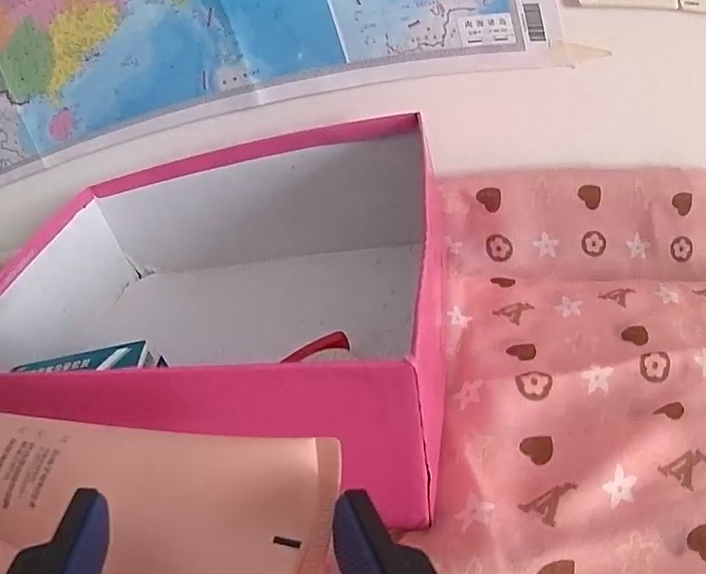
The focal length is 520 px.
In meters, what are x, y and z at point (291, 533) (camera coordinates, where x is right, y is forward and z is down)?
(-0.013, 0.116, 0.059)

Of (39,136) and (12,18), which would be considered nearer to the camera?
(12,18)

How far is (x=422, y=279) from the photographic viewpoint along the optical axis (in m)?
0.19

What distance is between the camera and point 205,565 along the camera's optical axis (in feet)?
0.35

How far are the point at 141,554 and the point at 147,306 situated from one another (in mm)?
338

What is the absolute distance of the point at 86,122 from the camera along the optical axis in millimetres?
424

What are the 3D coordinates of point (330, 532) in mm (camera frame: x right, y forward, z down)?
(-4, 120, 60)

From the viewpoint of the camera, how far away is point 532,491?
0.22m

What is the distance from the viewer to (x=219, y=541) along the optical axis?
0.367ft

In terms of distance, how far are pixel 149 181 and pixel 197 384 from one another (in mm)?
279

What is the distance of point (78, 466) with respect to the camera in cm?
13.0

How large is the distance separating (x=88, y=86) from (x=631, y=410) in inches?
18.75

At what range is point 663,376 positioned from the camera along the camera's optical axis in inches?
10.20

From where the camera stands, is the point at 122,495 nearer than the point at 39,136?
Yes

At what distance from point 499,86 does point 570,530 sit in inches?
11.58

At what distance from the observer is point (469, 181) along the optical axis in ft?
1.25

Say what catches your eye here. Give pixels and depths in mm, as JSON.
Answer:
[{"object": "pink cloth", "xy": [618, 516], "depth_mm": 199}, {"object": "tube", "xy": [35, 475], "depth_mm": 129}, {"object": "box", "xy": [237, 406], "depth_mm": 184}]

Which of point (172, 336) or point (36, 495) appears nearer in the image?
point (36, 495)
